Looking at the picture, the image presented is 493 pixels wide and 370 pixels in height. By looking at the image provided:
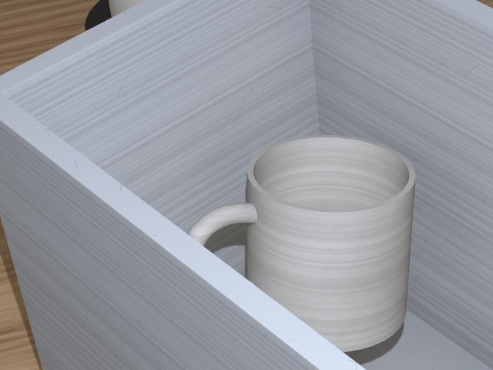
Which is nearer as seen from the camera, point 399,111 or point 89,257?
point 89,257

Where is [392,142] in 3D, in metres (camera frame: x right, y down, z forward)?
(0.075, -0.022, 0.719)

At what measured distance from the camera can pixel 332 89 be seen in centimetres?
73.9

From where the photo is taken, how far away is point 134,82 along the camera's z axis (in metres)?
0.661

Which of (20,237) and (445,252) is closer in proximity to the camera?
(20,237)

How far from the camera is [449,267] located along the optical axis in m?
0.733

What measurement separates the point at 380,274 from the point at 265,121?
116 millimetres

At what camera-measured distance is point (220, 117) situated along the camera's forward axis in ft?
2.335

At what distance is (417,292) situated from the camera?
77.1 centimetres

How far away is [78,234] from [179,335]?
0.068 m

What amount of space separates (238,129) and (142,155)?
62mm

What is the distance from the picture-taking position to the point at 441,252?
73.3 centimetres

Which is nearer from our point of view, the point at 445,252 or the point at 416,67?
the point at 416,67

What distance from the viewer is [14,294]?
83.4 cm

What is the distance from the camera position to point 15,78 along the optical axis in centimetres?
61.8

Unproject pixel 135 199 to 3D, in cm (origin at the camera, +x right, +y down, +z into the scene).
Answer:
(-4.3, 0.6, 54.6)

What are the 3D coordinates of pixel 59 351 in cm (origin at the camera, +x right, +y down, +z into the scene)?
(-9.2, 8.2, 68.8)

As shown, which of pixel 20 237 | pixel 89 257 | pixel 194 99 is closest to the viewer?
pixel 89 257

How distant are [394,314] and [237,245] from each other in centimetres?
11.6

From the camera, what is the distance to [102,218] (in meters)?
0.558

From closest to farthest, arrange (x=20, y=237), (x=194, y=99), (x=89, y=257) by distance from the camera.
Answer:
1. (x=89, y=257)
2. (x=20, y=237)
3. (x=194, y=99)

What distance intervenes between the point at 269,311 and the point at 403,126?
0.769 ft

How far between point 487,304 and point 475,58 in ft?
0.493
